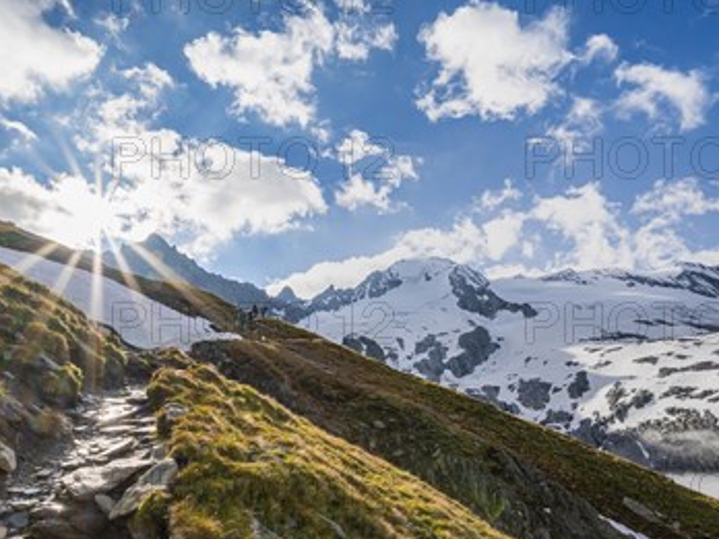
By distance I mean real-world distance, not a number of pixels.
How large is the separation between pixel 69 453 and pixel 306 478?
6393mm

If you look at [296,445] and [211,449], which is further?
[296,445]

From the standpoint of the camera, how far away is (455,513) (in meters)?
18.2

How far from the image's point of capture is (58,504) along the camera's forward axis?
11.3 metres

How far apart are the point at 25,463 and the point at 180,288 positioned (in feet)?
204

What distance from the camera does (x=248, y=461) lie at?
45.4 feet

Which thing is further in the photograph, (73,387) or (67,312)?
(67,312)

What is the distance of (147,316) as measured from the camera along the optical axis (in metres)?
43.1

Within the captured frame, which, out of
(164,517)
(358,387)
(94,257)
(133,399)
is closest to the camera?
(164,517)

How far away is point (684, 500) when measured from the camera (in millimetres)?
38827

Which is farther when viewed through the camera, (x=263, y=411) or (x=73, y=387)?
(x=263, y=411)

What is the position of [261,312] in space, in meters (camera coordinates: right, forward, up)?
(-12.79, 73.05, -5.66)

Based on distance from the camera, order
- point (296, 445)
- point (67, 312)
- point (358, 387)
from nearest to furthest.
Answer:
point (296, 445) < point (67, 312) < point (358, 387)

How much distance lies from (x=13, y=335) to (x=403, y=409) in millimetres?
21773

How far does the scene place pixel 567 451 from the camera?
1676 inches

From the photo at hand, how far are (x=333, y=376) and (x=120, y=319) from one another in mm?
15749

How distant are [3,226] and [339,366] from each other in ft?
165

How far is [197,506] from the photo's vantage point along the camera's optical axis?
1097 centimetres

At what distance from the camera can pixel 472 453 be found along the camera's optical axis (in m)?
31.1

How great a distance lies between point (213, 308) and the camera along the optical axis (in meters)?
64.5

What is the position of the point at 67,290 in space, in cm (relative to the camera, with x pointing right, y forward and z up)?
(-2148, 4054, -154)

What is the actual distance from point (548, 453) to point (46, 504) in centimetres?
3656

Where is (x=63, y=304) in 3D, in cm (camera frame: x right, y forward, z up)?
(-1480, 2751, -177)
